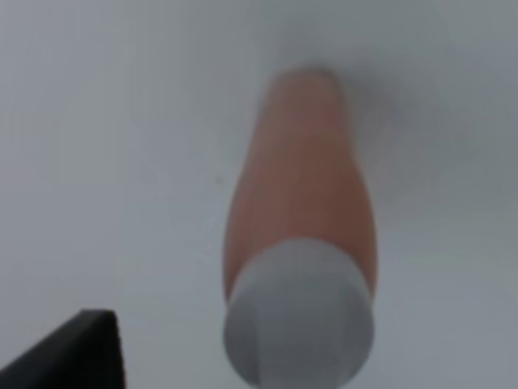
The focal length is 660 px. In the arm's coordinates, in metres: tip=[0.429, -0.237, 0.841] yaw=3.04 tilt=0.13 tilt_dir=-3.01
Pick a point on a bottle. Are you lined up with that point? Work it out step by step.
Bottle: at (300, 246)
Going straight down, the gripper lands at: (342, 294)
Gap right in the picture ≈ -0.008 m
Gap up in the picture ≈ 0.005 m
Picture right, in the arm's axes = (cos(yaw), sin(yaw)) = (cos(3.04), sin(3.04)) = (-0.995, 0.101)
Picture up, in the arm's axes = (-sin(yaw), cos(yaw)) = (-0.101, -0.995)
Move = gap right × picture right + gap up × picture up = -0.008 × (-0.995, 0.101) + 0.005 × (-0.101, -0.995) = (0.007, -0.006) m
Goal = tip + move = (0.429, -0.237) + (0.007, -0.006) = (0.436, -0.243) m
Distance to move = √(0.007² + (-0.006)²) = 0.009 m
Lined up (within 0.02 m)? 0.009 < 0.02, so yes
